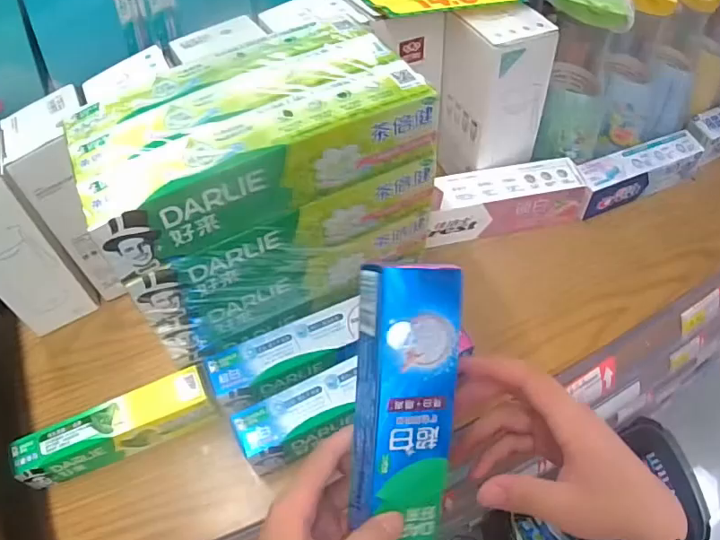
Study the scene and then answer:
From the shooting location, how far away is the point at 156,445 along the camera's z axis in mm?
429

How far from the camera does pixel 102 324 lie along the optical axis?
1.689 ft

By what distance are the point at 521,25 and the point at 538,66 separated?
1.64 inches

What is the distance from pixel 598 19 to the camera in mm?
421

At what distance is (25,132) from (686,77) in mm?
733

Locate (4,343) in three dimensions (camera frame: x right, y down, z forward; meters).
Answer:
(-0.435, 0.082, 0.574)

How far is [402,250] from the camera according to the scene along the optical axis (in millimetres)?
474

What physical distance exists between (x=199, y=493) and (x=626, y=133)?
0.58m

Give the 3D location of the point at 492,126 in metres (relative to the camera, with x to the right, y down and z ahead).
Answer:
(0.129, -0.137, 0.506)

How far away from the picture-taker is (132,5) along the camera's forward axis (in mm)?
445

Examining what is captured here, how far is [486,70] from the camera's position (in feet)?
1.45

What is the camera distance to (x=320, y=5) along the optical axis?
44.7cm

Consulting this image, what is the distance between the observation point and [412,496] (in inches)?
11.82

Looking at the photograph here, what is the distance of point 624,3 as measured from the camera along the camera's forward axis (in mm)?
409

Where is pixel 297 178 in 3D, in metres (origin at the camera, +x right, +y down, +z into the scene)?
(-0.038, -0.058, 0.344)
